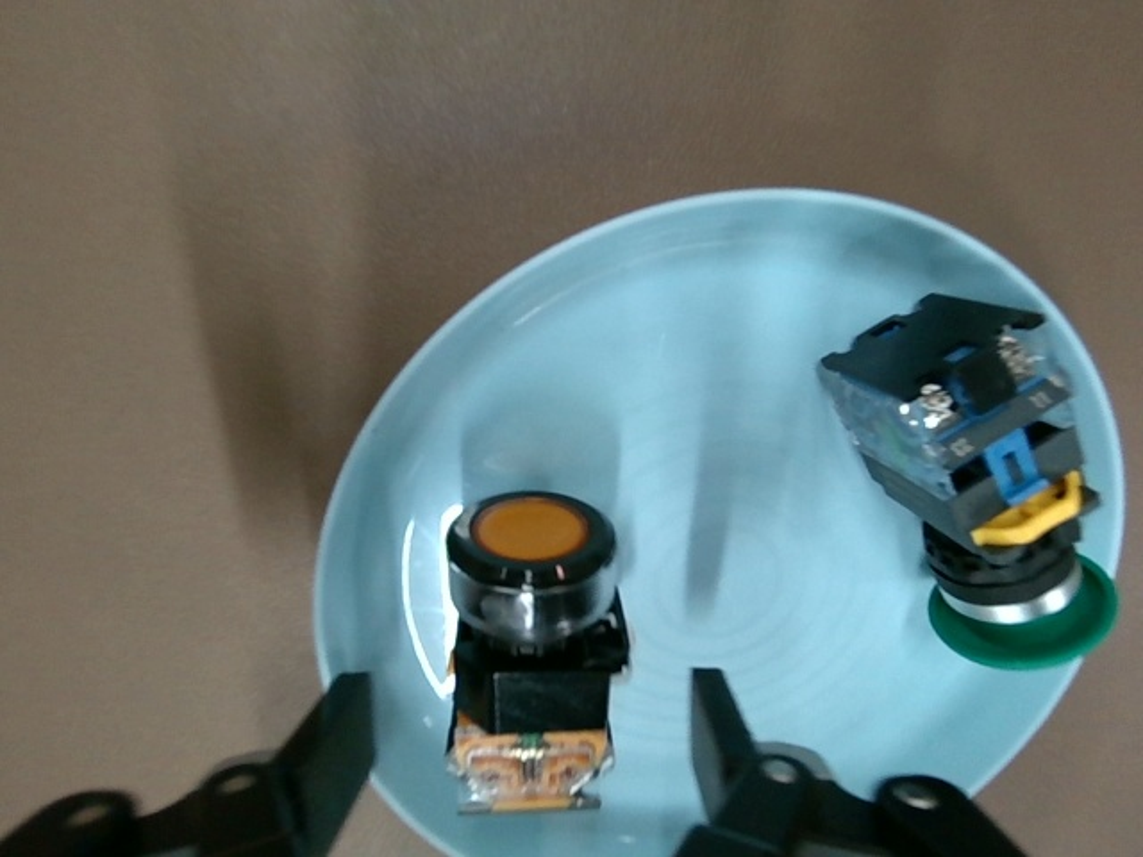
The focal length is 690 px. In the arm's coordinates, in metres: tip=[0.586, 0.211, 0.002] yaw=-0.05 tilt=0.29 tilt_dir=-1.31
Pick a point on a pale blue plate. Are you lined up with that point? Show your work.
Pale blue plate: pixel (715, 322)
Spot straight below the gripper: (533, 698)
Gap right in the image ≈ 0.043 m
Gap up in the image ≈ 0.086 m
Image right, in the arm's axes = (cos(yaw), sin(yaw)) = (cos(-0.05), sin(-0.05)) = (0.999, -0.050)
Image up, in the arm's axes = (-sin(yaw), cos(yaw)) = (0.050, 0.999)
Move = gap right × image right + gap up × image up = 0.043 × (0.999, -0.050) + 0.086 × (0.050, 0.999) = (0.047, 0.084) m
Target = tip + move = (0.586, 0.211) + (0.047, 0.084) = (0.633, 0.295) m
Length of the move = √(0.047² + 0.084²) = 0.096 m
Lined up (within 0.02 m)? 0.096 ≥ 0.02, so no
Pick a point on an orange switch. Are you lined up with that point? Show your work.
Orange switch: pixel (531, 663)
Spot straight below the gripper: (533, 698)
Gap right in the image ≈ 0.000 m
Gap up in the image ≈ 0.027 m
Image right, in the arm's axes = (cos(yaw), sin(yaw)) = (cos(-0.05), sin(-0.05)) = (0.999, -0.050)
Image up, in the arm's axes = (-sin(yaw), cos(yaw)) = (0.050, 0.999)
Move = gap right × image right + gap up × image up = 0.000 × (0.999, -0.050) + 0.027 × (0.050, 0.999) = (0.001, 0.027) m
Target = tip + move = (0.586, 0.211) + (0.001, 0.027) = (0.587, 0.238) m
Length of the move = √(0.001² + 0.027²) = 0.027 m
Lined up (within 0.02 m)? 0.027 ≥ 0.02, so no
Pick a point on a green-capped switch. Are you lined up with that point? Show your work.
Green-capped switch: pixel (974, 472)
Spot straight below the gripper: (533, 698)
Gap right in the image ≈ 0.087 m
Gap up in the image ≈ 0.061 m
Image right, in the arm's axes = (cos(yaw), sin(yaw)) = (cos(-0.05), sin(-0.05)) = (0.999, -0.050)
Image up, in the arm's axes = (-sin(yaw), cos(yaw)) = (0.050, 0.999)
Move = gap right × image right + gap up × image up = 0.087 × (0.999, -0.050) + 0.061 × (0.050, 0.999) = (0.090, 0.057) m
Target = tip + move = (0.586, 0.211) + (0.090, 0.057) = (0.676, 0.268) m
Length of the move = √(0.090² + 0.057²) = 0.107 m
Lined up (within 0.02 m)? 0.107 ≥ 0.02, so no
